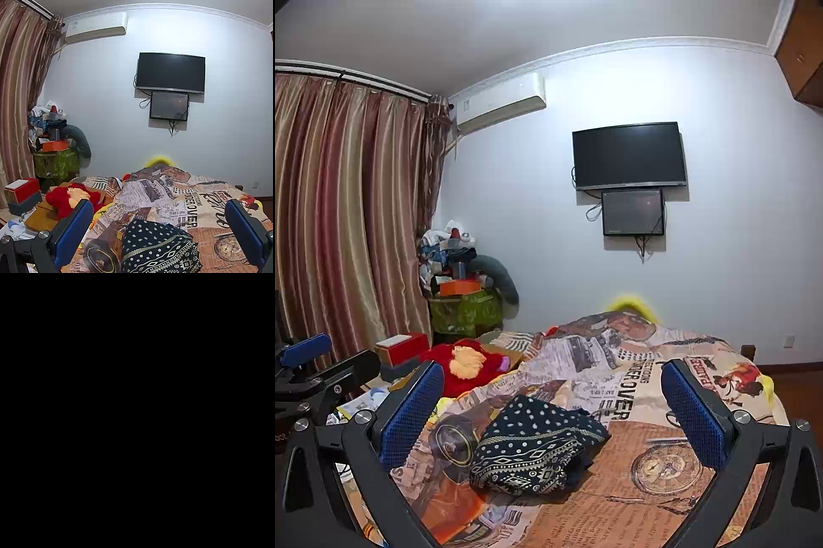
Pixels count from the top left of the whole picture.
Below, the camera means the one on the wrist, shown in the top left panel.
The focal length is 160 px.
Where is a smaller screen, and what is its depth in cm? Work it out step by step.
Location: (169, 106)
Edges: (150, 104), (188, 107)
Size in the image = √((188 − 150)² + (107 − 104)²) = 38 px
Physical size ≈ 39.5 cm
Depth = focal length × physical size ÷ size in the image = 160 × 39.5 ÷ 38 = 166.3 cm
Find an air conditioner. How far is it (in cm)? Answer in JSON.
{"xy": [96, 27], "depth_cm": 136.5}
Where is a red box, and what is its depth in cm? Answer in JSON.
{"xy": [24, 189], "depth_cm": 78.1}
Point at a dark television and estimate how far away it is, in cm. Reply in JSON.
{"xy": [170, 72], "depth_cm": 154.1}
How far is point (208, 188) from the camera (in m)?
0.926
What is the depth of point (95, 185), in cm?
111.7
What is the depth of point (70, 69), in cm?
161.8
